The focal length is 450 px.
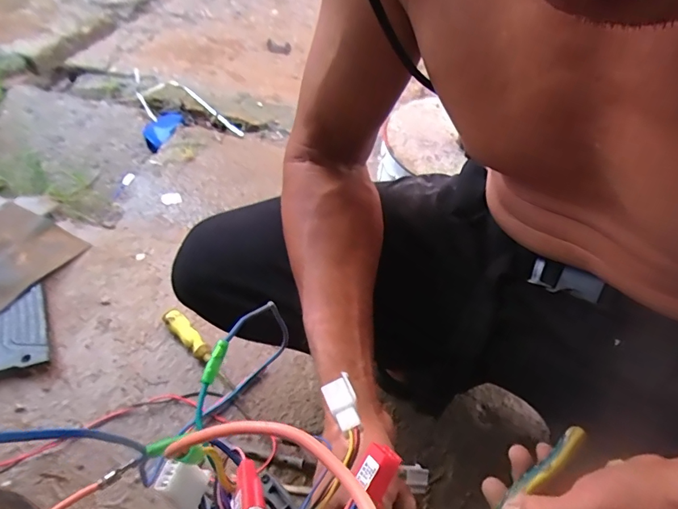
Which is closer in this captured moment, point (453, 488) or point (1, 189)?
point (453, 488)

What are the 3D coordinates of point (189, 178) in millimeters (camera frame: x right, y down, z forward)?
(-450, -228, 1341)

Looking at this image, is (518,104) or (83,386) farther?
(83,386)

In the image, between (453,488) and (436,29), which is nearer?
(436,29)

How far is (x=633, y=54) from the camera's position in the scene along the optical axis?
0.630 feet

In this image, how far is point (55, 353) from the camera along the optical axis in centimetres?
69.6

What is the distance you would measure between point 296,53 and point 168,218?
1046mm

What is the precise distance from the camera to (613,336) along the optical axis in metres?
0.341

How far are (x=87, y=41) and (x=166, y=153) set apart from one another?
34.39 inches

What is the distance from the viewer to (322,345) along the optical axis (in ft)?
1.182

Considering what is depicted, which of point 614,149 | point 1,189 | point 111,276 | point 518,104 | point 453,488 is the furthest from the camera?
point 1,189

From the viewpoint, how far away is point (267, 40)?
200.2 centimetres

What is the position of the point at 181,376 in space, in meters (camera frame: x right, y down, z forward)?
(-0.237, 0.184, 0.672)

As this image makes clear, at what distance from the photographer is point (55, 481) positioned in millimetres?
557

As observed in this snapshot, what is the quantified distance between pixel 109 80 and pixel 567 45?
185.3 centimetres

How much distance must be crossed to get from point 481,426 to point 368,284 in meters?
0.386

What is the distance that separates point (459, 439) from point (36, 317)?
2.264ft

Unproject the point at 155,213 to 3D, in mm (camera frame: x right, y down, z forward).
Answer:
(-503, -112, 1226)

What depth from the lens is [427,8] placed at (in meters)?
0.273

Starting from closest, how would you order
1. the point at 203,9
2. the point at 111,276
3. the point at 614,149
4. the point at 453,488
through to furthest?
1. the point at 614,149
2. the point at 453,488
3. the point at 111,276
4. the point at 203,9

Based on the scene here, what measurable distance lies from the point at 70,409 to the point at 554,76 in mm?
700

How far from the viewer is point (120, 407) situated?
0.636 meters

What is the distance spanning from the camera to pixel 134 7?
2.168 m
